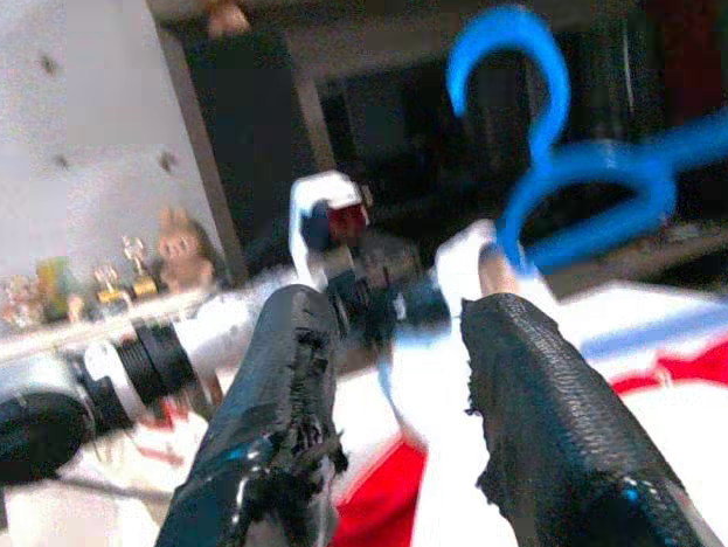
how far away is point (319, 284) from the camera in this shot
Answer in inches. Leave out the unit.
11.8
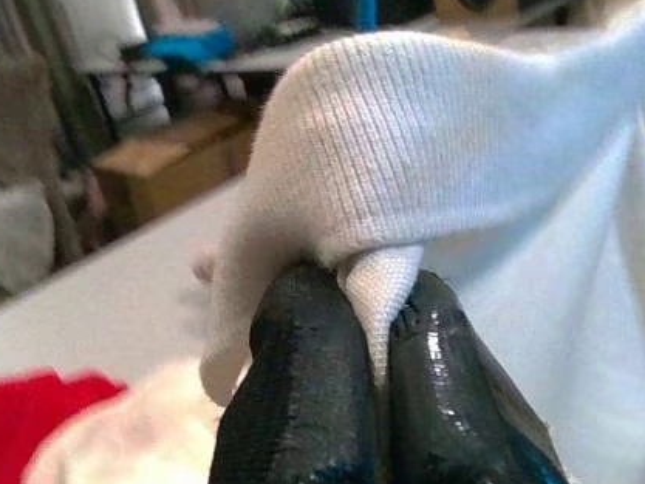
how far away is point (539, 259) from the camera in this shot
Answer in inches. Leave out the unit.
4.8
